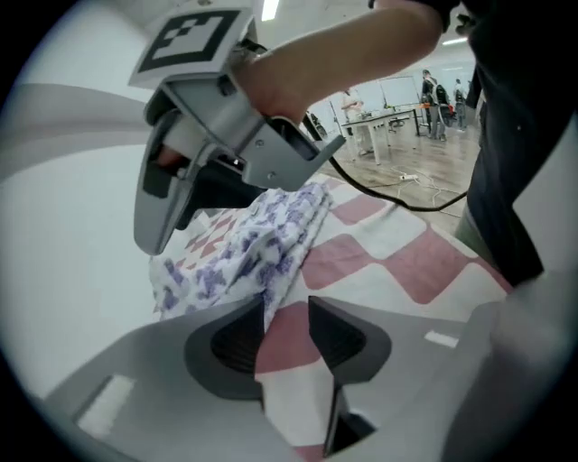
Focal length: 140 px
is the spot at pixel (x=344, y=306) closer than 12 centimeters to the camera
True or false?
true
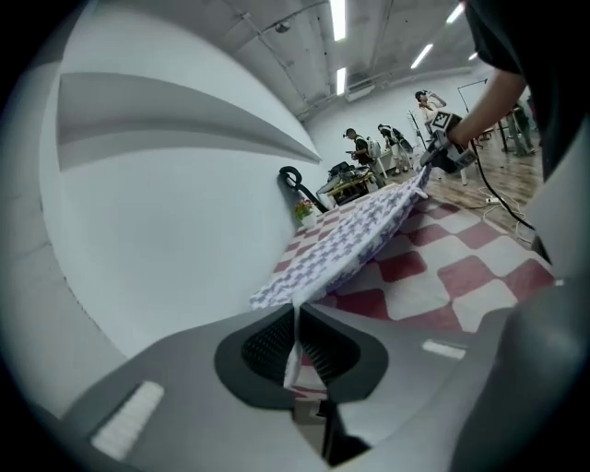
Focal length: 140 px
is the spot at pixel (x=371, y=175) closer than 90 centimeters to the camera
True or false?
false
